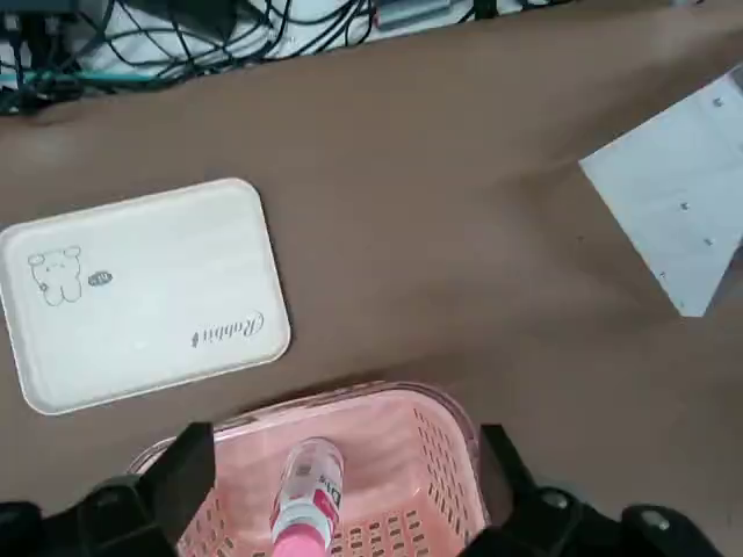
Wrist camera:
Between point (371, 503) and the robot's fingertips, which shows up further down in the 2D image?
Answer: point (371, 503)
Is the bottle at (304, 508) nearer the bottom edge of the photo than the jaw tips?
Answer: yes
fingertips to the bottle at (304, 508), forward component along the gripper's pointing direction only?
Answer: approximately 18.8 centimetres
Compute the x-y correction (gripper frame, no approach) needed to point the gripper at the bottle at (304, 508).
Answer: left 5.1 centimetres, down 15.6 centimetres
